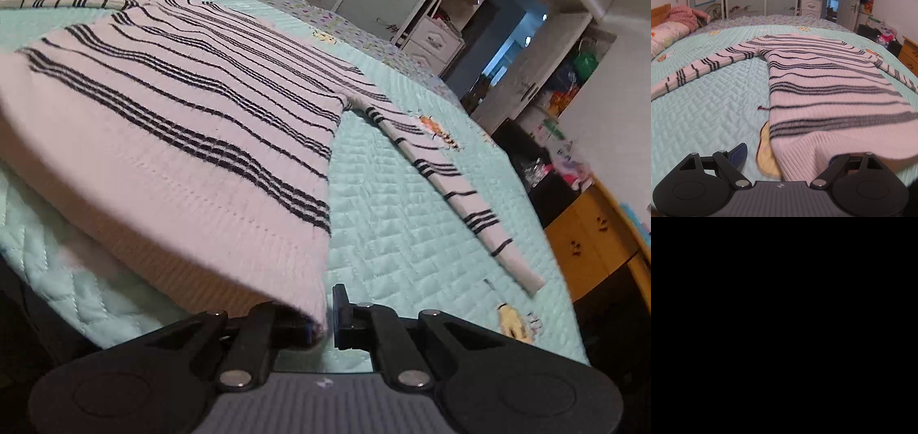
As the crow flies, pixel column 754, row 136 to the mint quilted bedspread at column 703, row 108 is 11.3 centimetres.
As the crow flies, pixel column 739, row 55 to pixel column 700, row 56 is 19.7 centimetres.
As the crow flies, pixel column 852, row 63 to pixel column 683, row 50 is 74.3 centimetres.
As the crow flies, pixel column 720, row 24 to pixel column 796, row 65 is 115.1 centimetres.
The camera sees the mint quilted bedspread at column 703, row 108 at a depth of 20.0 centimetres.
